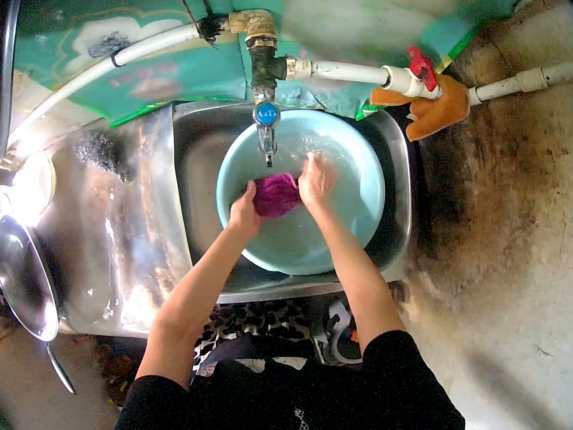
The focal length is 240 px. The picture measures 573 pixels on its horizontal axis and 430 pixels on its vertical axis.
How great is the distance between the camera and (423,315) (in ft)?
1.842

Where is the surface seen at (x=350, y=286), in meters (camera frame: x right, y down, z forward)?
(0.104, 0.115, 0.359)

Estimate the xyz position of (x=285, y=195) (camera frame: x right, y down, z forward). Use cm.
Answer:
(-0.3, -4.1, 50.1)

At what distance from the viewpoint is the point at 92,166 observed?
1.225 feet

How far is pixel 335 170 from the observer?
50.0 cm

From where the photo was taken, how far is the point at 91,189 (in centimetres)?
37.4

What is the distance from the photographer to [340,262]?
391 mm

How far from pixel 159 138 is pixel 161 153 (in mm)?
30

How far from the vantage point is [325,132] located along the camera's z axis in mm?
477

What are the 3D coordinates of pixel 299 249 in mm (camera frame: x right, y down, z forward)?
(28, 73, 486)

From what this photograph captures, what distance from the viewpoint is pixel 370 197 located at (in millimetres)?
487

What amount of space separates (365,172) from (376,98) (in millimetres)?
178

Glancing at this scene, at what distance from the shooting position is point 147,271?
396 millimetres

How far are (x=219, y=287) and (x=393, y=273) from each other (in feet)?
1.171

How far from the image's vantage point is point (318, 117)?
45.9 centimetres
